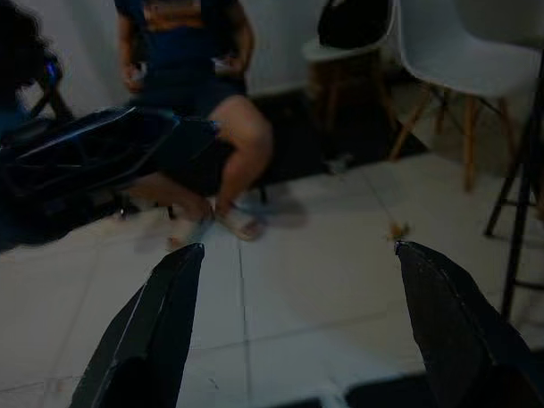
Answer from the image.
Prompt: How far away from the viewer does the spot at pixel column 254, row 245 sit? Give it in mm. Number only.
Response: 1225

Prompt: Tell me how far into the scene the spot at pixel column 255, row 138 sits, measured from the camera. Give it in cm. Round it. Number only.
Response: 103

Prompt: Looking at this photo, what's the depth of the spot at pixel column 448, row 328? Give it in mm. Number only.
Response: 79

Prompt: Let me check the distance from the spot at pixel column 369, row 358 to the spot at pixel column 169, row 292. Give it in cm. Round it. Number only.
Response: 90

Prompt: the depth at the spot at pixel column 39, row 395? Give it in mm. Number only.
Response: 938

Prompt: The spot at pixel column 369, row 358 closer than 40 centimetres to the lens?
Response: nope

